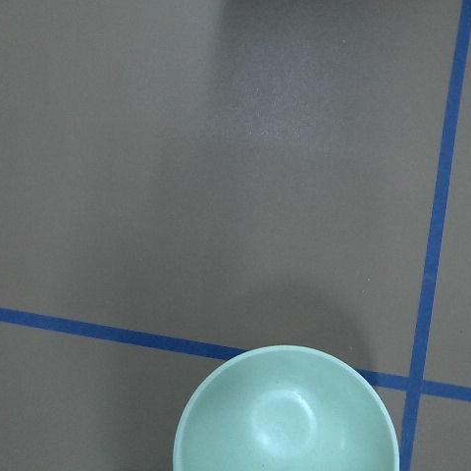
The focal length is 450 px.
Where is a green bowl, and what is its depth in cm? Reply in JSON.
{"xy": [287, 407], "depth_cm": 32.2}
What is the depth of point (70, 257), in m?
0.338
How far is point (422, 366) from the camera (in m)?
0.329
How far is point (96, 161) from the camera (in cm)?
34.4
